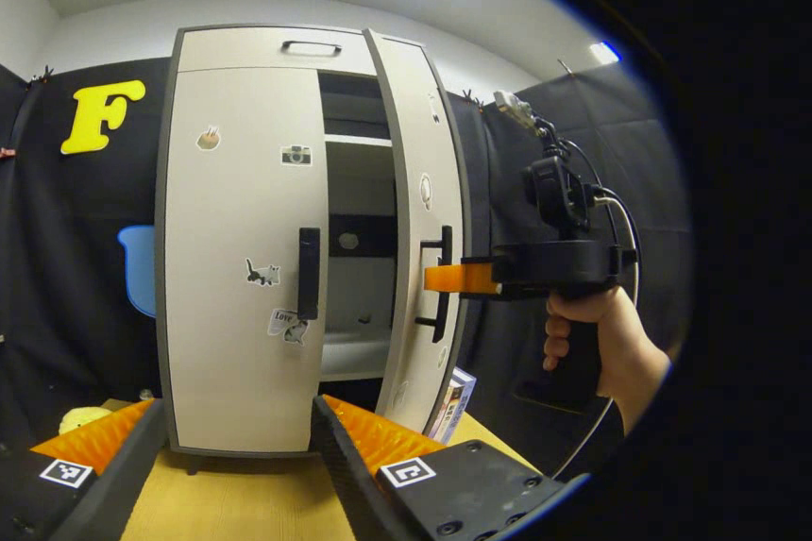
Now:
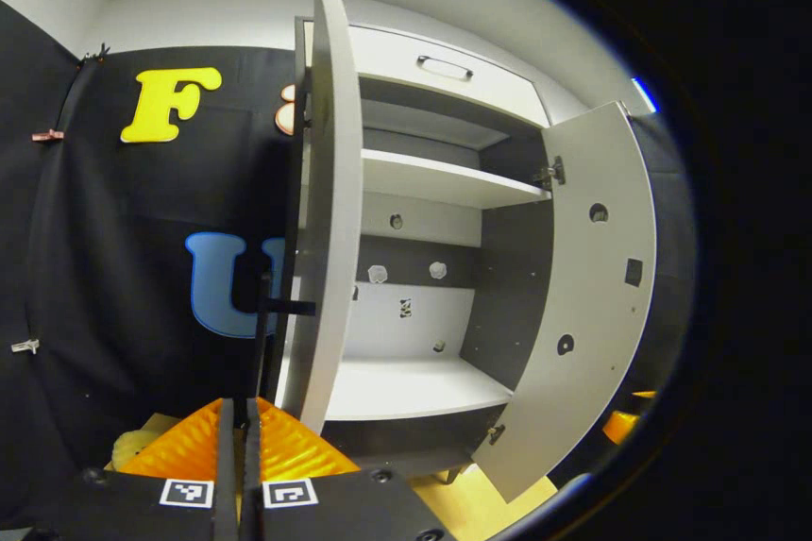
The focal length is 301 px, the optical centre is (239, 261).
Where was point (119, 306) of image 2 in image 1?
[68, 298]
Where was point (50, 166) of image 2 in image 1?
[5, 180]
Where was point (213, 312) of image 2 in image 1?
[146, 298]
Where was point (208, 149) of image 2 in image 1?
[135, 154]
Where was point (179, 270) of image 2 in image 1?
[115, 264]
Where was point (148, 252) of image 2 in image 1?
[88, 248]
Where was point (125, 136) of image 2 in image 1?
[64, 148]
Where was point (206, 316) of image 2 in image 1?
[141, 302]
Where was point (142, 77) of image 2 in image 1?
[78, 95]
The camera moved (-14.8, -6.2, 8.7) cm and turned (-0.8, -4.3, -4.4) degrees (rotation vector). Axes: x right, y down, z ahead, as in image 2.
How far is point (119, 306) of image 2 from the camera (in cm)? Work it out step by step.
Match in image 1: (68, 298)
Lens distortion: too large to triangulate
Estimated depth ≈ 82.0 cm
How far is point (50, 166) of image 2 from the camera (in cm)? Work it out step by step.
Match in image 1: (5, 180)
Lens distortion: too large to triangulate
Estimated depth ≈ 73.5 cm
